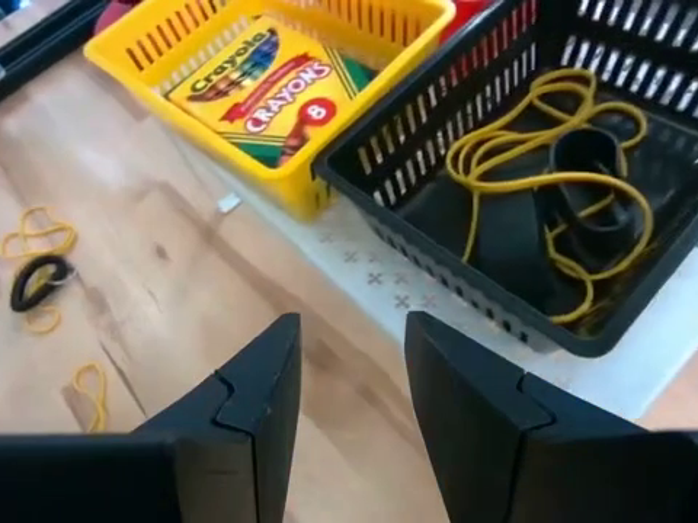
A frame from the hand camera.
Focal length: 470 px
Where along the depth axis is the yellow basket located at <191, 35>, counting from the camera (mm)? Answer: 261mm
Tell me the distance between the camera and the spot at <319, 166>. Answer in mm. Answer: 177mm
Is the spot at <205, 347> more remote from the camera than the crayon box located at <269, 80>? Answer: yes
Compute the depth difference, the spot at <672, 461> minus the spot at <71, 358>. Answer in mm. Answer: -328mm
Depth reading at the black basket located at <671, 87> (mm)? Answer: 216mm
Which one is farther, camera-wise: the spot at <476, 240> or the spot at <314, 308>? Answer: the spot at <314, 308>
